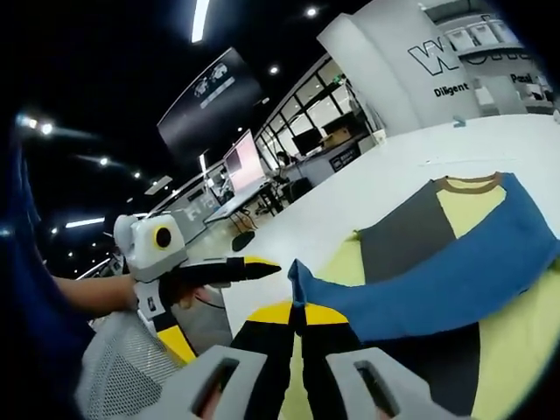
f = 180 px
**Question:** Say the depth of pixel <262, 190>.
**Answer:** 74.9 centimeters

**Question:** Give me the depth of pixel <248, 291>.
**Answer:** 33.1 centimeters

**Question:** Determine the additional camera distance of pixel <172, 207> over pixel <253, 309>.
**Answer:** 444.0 centimeters

